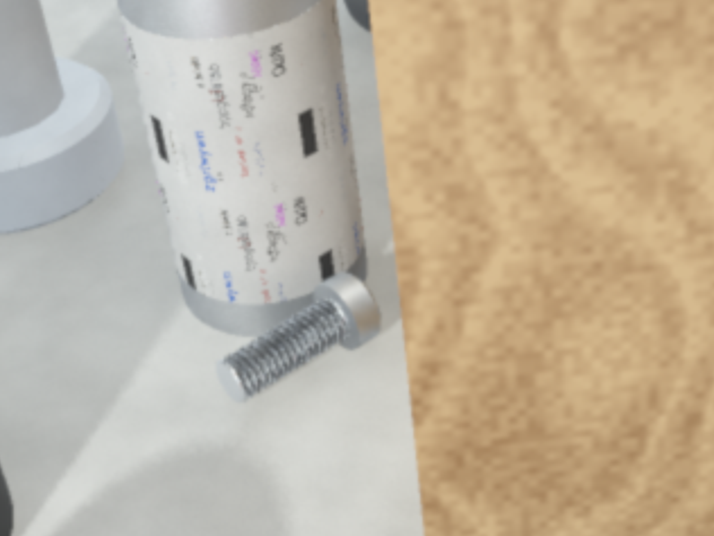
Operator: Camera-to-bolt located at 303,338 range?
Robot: 43.6 cm
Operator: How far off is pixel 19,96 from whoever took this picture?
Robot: 51.3 cm
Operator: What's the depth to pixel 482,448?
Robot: 28.6 cm
